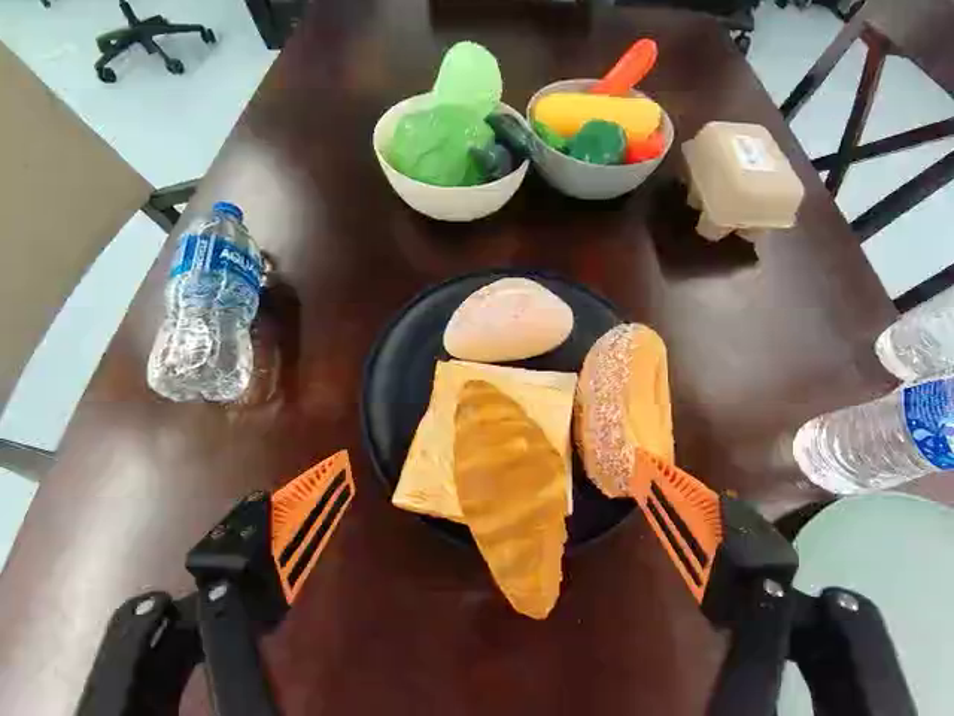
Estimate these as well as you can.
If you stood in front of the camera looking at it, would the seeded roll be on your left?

yes

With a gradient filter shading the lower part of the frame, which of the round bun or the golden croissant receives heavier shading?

the golden croissant

